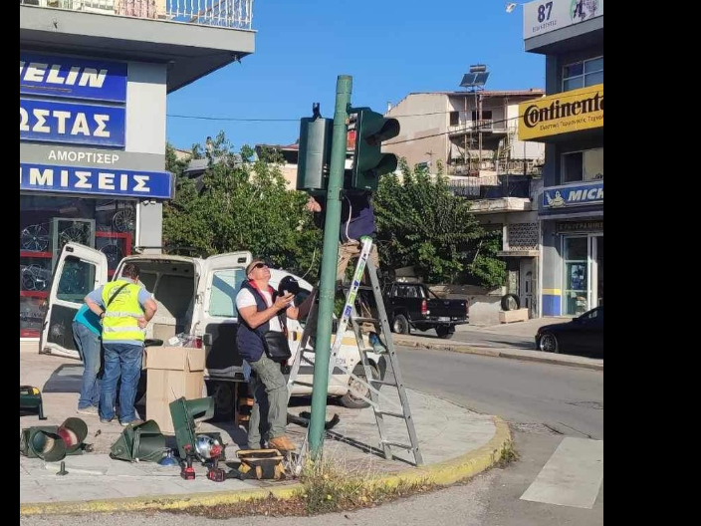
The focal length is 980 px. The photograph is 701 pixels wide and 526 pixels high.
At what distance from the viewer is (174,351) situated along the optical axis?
9.68 meters

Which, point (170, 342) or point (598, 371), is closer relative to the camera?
point (170, 342)

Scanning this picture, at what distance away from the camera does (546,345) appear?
23556mm

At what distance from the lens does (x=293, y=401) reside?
12.5 m

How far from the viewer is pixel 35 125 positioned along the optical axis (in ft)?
63.0

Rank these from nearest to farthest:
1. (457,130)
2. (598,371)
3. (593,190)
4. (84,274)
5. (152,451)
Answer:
(152,451) < (84,274) < (598,371) < (593,190) < (457,130)

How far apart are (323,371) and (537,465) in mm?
2788

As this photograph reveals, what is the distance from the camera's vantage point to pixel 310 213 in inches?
1344

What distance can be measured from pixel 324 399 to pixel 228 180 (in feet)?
79.3

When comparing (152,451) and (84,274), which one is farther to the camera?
(84,274)

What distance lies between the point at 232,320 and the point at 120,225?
10096mm

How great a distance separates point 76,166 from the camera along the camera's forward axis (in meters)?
19.3

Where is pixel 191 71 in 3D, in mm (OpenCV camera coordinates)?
(-3567, -4310, 21788)

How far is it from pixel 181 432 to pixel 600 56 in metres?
31.0

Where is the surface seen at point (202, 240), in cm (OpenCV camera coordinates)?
(-423, -64, 2775)

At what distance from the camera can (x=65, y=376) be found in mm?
14601

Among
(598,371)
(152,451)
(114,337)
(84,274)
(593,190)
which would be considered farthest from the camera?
(593,190)

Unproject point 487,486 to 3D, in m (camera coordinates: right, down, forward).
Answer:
(1.15, 1.88, 8.29)

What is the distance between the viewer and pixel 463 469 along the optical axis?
8.59 m

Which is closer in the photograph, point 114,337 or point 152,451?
point 152,451

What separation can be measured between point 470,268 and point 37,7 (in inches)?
992

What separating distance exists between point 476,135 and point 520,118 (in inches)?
791

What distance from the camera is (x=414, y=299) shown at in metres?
30.3
